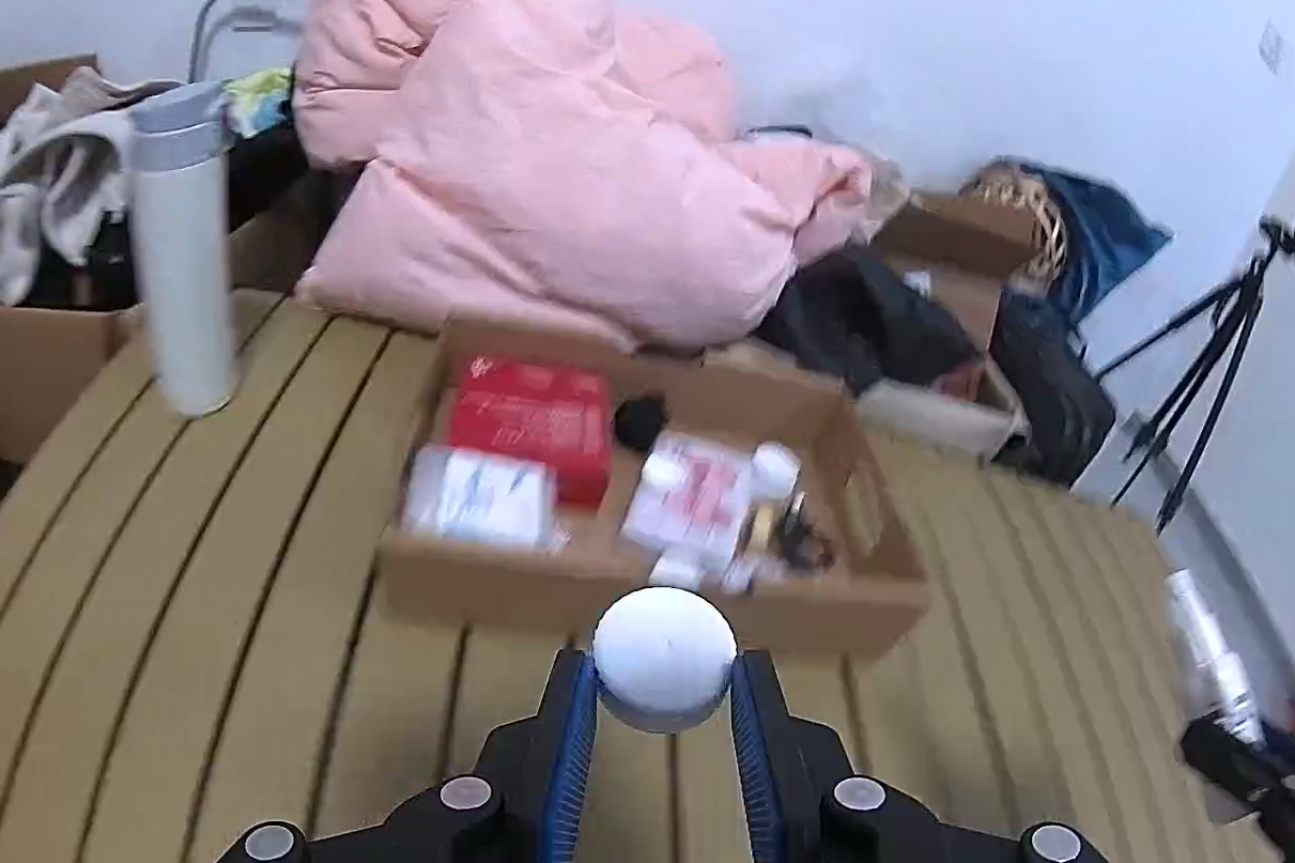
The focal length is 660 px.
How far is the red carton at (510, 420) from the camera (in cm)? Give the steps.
Real size: about 10.9 cm
Opposite edges: (448, 402), (612, 451)
Size in pixels = sqrt((612 - 448)^2 + (451 - 402)^2) = 171 px
Depth = focal length * real size / size in pixels = 660 * 10.9 / 171 = 42.1 cm
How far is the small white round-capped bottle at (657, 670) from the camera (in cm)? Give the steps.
Real size: about 2.8 cm
Opposite edges: (641, 729), (680, 589)
Size in pixels = sqrt((680 - 641)^2 + (729 - 589)^2) = 145 px
Depth = focal length * real size / size in pixels = 660 * 2.8 / 145 = 12.7 cm
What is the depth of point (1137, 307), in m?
1.063
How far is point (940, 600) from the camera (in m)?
0.463
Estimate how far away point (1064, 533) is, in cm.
59.3
